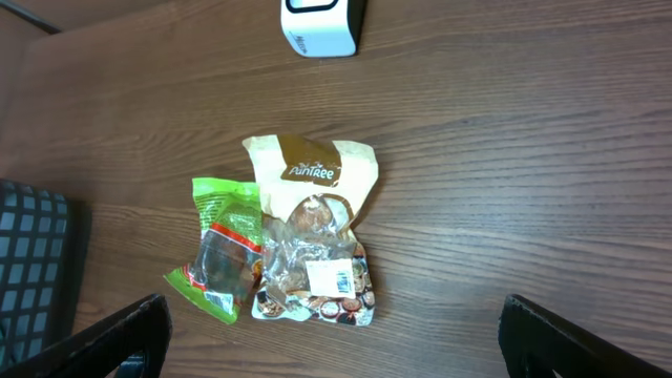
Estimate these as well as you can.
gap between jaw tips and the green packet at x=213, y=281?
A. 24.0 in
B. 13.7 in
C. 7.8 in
B
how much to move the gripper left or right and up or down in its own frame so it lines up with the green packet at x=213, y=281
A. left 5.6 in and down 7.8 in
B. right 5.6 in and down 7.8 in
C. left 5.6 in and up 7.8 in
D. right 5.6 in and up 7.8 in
A
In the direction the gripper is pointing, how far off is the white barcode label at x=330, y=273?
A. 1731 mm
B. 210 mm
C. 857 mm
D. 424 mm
B
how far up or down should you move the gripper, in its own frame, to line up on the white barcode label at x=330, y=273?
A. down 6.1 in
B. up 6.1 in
A
